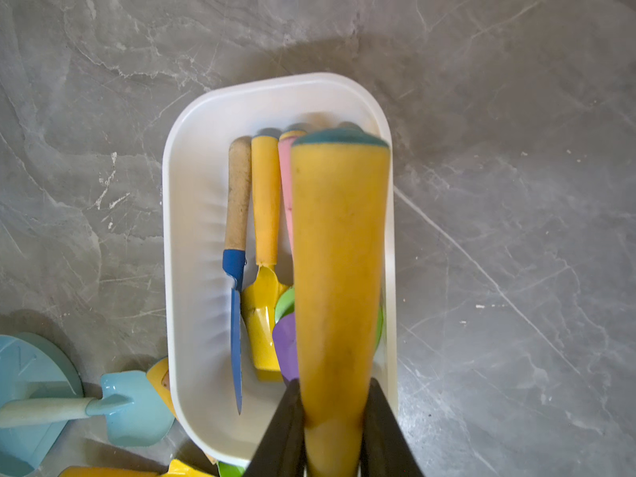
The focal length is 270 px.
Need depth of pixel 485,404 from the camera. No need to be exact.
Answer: 208 mm
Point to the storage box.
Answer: 194,231
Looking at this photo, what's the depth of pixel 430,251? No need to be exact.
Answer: 216 mm
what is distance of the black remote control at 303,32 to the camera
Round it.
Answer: There isn't a black remote control in this view.
